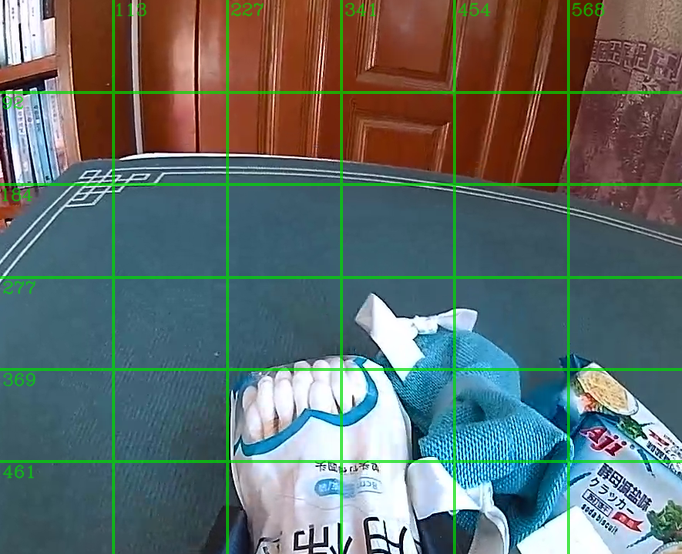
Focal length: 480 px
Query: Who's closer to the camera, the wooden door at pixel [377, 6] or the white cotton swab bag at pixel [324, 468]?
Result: The white cotton swab bag
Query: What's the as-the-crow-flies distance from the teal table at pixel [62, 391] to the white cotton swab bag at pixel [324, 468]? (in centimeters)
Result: 14.8 centimetres
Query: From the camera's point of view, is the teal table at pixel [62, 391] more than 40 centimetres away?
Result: No
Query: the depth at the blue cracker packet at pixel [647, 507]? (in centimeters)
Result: 12.8 centimetres
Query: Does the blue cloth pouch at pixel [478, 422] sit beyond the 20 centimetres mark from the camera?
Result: No
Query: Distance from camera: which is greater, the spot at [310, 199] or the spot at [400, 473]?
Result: The spot at [310, 199]
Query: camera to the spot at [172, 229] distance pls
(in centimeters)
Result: 30.7 centimetres
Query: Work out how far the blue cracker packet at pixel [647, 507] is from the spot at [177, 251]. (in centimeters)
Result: 27.8 centimetres
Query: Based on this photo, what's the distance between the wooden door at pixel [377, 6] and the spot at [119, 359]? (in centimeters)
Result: 79.7 centimetres
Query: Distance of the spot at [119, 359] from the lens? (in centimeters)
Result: 20.4 centimetres
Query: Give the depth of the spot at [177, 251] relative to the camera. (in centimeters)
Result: 28.3 centimetres
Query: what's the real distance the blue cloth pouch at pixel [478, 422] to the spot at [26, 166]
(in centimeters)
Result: 92.9 centimetres
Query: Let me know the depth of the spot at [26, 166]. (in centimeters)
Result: 75.3 centimetres
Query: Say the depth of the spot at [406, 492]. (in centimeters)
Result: 10.2 centimetres
